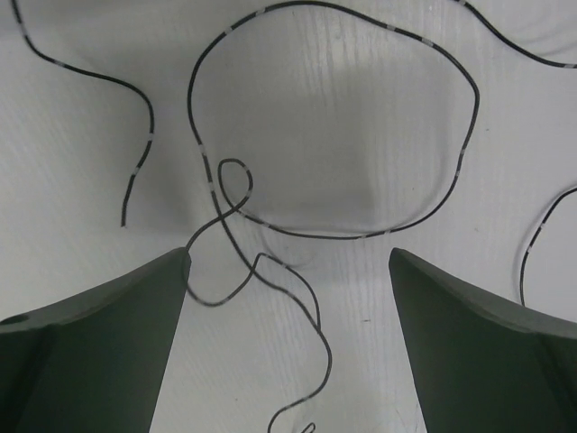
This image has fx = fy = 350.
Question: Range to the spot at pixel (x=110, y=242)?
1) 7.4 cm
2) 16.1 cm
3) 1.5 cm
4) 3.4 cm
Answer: 2) 16.1 cm

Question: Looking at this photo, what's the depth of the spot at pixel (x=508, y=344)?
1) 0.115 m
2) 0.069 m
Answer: 2) 0.069 m

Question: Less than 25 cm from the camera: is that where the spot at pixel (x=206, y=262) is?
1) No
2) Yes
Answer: 2) Yes

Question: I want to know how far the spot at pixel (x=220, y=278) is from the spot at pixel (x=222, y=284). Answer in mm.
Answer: 4 mm

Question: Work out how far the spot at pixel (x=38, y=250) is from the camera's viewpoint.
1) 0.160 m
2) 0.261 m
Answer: 1) 0.160 m

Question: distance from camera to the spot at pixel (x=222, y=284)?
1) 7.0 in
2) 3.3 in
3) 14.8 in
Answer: 1) 7.0 in

